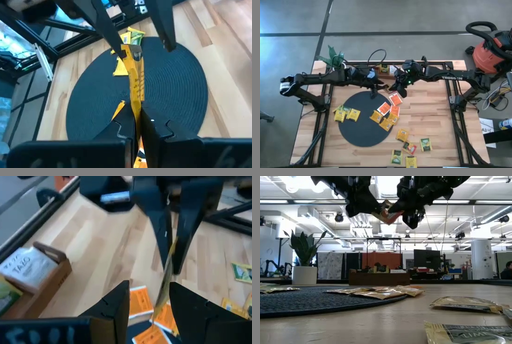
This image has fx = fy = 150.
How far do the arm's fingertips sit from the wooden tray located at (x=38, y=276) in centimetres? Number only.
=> 27.4
